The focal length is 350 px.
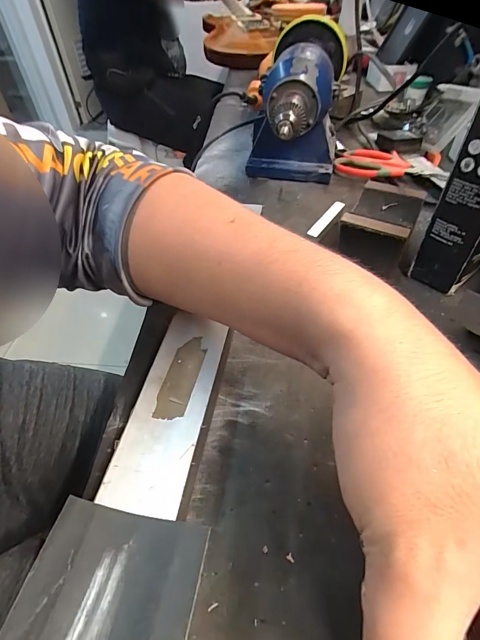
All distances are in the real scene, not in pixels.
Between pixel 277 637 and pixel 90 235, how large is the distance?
0.272m

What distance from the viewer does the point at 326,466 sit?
23.6 cm

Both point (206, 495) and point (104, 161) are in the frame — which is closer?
point (206, 495)

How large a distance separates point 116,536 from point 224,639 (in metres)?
0.076

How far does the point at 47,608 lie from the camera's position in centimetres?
16.4

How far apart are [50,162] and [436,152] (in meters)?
0.530

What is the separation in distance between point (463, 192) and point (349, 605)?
0.998ft

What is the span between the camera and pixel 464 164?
27.6 centimetres

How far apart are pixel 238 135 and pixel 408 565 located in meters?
0.645

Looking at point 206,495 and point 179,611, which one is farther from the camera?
point 206,495

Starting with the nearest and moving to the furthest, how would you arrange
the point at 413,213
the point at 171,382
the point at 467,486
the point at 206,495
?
the point at 467,486 → the point at 206,495 → the point at 171,382 → the point at 413,213

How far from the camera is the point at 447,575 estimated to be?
0.326ft

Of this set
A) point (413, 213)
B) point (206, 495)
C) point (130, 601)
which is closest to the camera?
point (130, 601)

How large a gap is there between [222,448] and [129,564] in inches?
3.46

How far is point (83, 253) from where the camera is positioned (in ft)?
0.859

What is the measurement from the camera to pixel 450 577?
0.099 meters

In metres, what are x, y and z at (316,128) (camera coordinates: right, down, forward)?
(0.105, -0.262, 0.475)

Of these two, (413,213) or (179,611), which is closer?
(179,611)

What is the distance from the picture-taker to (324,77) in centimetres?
49.7

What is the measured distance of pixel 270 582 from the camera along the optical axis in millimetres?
194

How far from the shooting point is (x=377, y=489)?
11.3 cm

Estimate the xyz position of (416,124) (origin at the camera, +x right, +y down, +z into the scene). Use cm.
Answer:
(29.8, -33.1, 58.7)

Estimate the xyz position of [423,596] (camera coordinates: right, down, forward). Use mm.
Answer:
(52, 79, 99)
